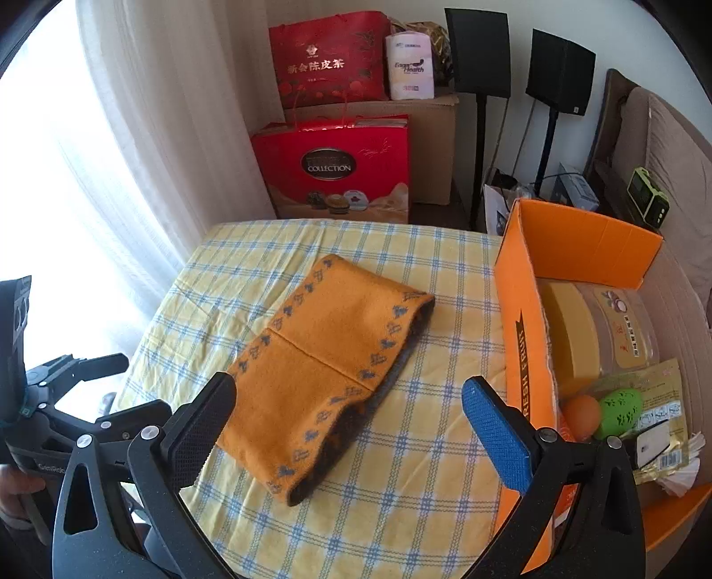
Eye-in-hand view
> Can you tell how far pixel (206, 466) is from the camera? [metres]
approximately 0.183 m
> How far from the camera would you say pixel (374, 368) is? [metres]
approximately 0.220 m
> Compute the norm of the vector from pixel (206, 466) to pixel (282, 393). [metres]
approximately 0.103 m
